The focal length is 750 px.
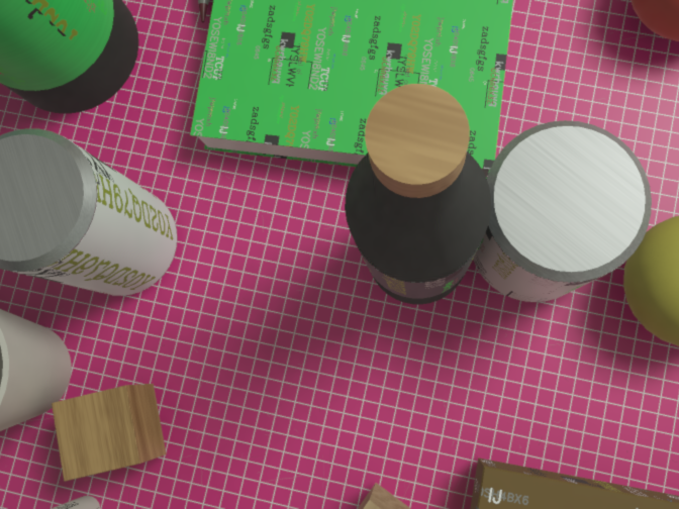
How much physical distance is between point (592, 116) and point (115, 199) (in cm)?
27.6

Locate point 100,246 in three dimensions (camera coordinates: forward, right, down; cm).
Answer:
(36.0, -11.3, -0.4)

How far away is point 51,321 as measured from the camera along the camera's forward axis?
1.504 feet

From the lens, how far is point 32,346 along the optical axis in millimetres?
399

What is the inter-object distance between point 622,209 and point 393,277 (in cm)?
10.5

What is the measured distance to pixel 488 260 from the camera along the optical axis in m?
0.38

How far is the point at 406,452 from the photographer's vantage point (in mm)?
425

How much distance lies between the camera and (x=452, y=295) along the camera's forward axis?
0.43 meters

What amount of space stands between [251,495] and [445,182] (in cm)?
27.7

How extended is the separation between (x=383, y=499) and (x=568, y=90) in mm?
261

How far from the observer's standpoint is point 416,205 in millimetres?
240

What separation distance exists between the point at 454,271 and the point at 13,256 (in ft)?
0.63

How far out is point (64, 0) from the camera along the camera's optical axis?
0.39 m

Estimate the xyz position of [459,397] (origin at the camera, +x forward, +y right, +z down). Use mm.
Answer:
(426, 69, 82)

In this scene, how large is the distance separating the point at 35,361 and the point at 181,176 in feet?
0.45

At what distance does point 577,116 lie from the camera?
0.44 m

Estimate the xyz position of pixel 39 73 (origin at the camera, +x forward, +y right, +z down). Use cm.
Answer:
(41.8, -16.4, -9.9)

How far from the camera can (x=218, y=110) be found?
1.431 ft
